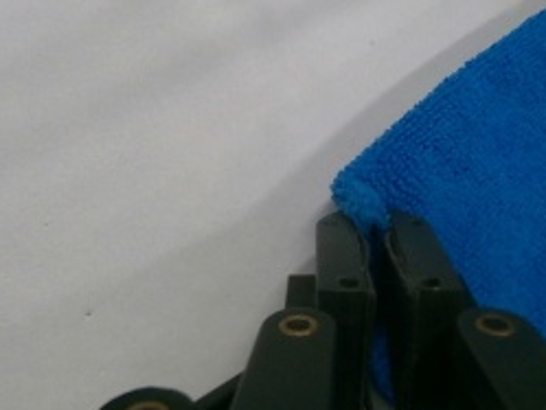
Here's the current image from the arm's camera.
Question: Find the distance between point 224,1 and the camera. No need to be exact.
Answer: about 0.14m

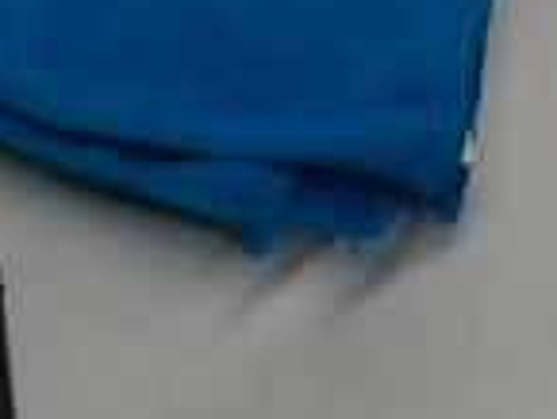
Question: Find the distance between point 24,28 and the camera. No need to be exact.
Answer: about 0.20m

